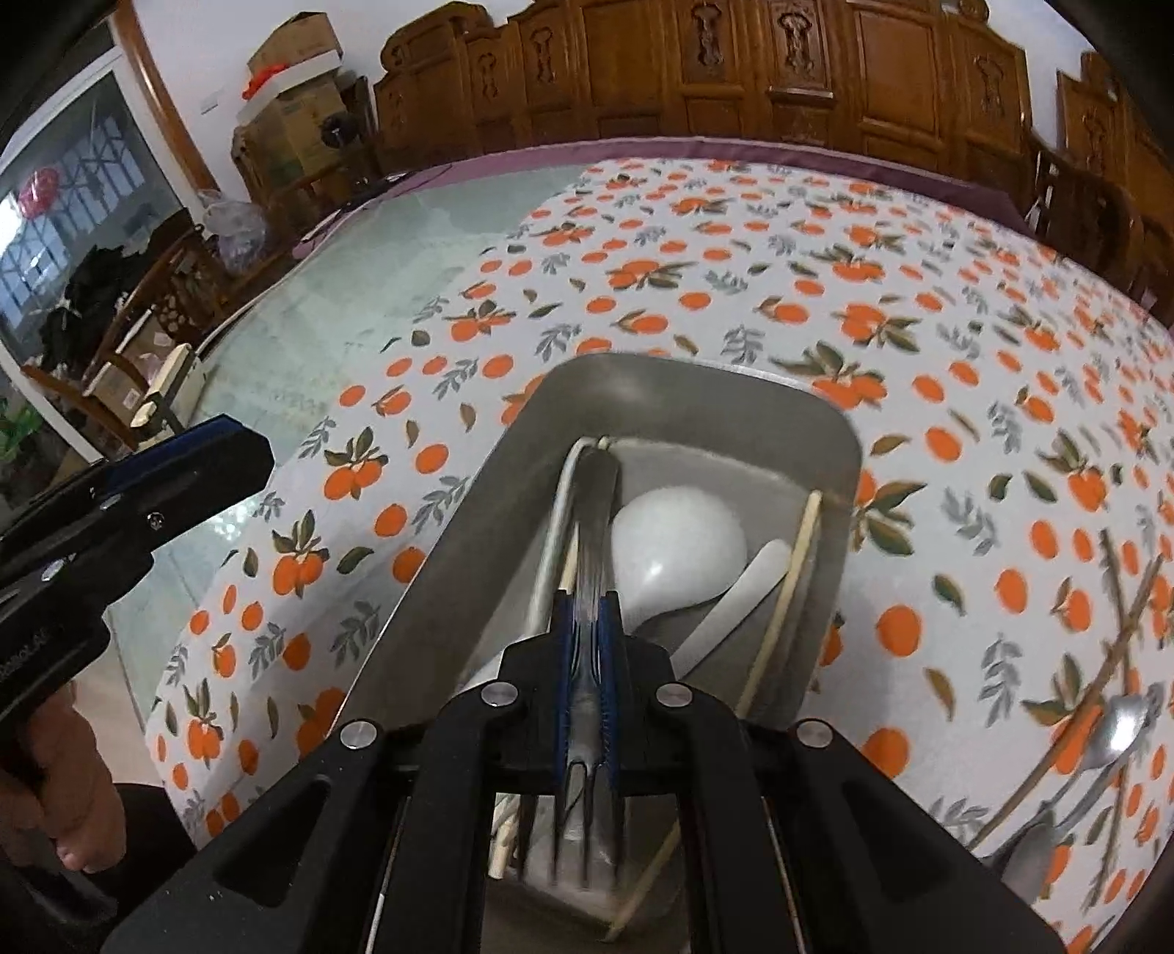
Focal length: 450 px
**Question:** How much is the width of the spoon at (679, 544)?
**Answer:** 0.052 meters wide.

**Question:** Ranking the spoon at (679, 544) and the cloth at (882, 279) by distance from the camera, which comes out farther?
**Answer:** The cloth sits farther back.

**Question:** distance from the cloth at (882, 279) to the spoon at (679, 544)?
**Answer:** Somewhere around 0.268 meters.

